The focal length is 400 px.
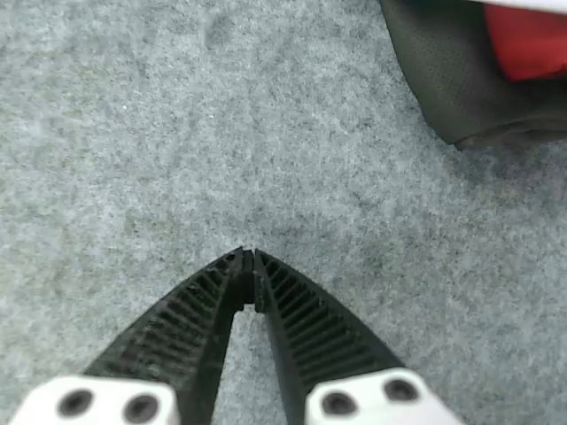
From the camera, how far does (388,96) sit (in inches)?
5.83

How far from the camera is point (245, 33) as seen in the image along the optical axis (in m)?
0.149

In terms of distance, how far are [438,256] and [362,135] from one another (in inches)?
2.00

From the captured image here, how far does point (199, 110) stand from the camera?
0.477 feet

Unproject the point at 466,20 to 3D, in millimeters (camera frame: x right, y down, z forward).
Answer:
(60, -59, 129)

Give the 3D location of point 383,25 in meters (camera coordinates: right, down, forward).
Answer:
(0.039, -0.068, 0.150)

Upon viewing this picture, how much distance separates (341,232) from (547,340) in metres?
0.081

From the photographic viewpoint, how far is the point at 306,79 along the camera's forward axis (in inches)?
5.81

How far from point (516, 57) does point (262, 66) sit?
0.266ft

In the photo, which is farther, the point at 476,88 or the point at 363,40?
the point at 363,40

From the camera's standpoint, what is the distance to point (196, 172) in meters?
0.143

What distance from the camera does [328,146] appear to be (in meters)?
0.145

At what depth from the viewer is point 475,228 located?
0.474ft

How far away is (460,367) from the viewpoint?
0.139 meters

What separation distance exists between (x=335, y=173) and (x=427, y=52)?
0.049 m

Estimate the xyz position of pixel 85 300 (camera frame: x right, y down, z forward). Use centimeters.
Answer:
(-6.6, 3.2, 13.8)

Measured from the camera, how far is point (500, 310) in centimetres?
14.1

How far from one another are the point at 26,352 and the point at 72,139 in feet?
0.245

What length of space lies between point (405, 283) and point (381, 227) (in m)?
0.021
